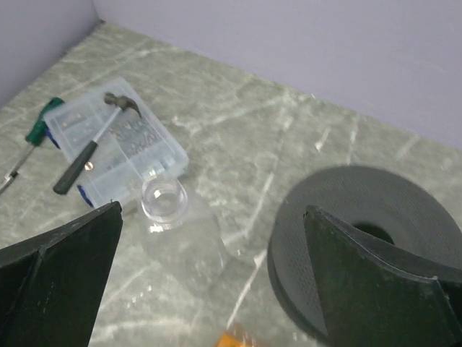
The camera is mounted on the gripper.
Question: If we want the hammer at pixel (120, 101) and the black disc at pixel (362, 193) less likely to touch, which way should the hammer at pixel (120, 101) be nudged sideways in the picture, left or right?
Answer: Left

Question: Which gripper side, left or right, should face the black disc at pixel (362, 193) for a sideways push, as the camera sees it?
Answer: Right

